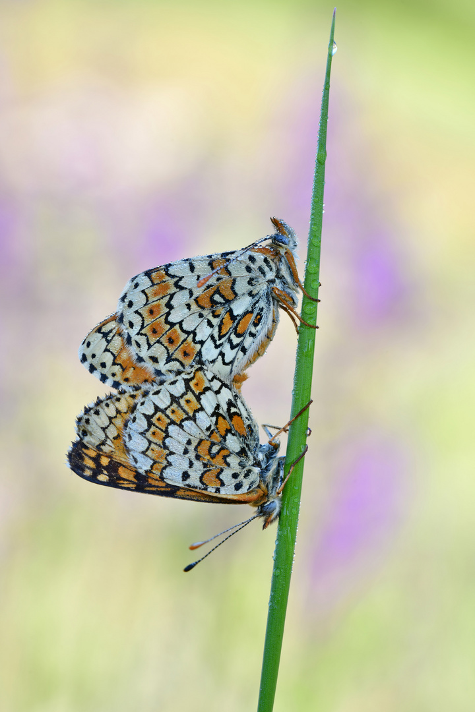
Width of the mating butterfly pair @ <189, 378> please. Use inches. 0.9
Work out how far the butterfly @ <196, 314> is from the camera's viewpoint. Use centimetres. 8.1
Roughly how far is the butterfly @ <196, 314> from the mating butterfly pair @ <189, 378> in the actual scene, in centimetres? 0.8
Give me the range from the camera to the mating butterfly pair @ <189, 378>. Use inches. 3.0
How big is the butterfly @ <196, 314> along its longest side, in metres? 0.025
